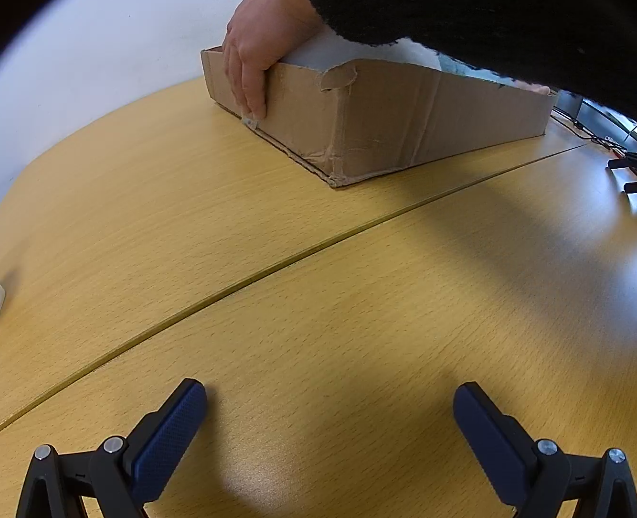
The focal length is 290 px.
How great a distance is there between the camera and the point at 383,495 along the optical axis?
78mm

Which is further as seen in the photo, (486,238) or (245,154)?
(245,154)

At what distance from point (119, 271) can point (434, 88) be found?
0.772 ft

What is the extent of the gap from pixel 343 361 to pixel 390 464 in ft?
0.16

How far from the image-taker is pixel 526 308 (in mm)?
131

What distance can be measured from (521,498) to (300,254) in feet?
0.48

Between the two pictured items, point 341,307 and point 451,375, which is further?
point 341,307

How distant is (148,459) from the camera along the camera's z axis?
0.187 ft

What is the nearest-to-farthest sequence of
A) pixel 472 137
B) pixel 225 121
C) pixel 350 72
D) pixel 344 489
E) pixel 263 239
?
pixel 344 489 < pixel 350 72 < pixel 263 239 < pixel 472 137 < pixel 225 121

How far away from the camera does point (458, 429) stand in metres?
0.09

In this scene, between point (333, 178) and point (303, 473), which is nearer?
point (303, 473)

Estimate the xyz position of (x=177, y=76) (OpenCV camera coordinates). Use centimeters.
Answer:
(-37.4, -49.9, 60.9)

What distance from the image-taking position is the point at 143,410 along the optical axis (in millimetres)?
99

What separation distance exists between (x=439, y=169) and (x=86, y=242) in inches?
11.39

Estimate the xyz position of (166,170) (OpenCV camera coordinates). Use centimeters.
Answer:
(-13.8, -8.4, 23.5)

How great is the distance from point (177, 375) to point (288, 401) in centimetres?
5.1

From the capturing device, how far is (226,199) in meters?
0.20

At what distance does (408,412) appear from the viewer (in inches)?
3.96

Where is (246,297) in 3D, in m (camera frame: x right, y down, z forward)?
(-0.035, 0.018, 0.139)

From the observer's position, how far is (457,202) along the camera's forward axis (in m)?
0.19

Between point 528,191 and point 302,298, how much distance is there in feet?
0.75

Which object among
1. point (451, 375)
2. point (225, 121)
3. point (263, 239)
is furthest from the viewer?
point (225, 121)

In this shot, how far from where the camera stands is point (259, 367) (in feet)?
0.38
